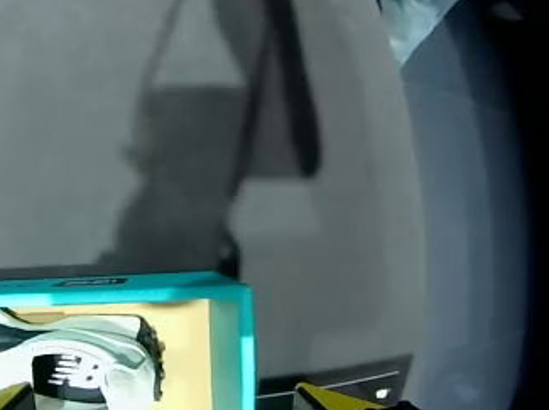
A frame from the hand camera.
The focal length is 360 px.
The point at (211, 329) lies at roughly 32.6cm from the camera.
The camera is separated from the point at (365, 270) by 40.4cm.
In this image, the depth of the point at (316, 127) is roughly 40.4cm.
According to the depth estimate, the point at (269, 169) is 37.9cm from the camera.
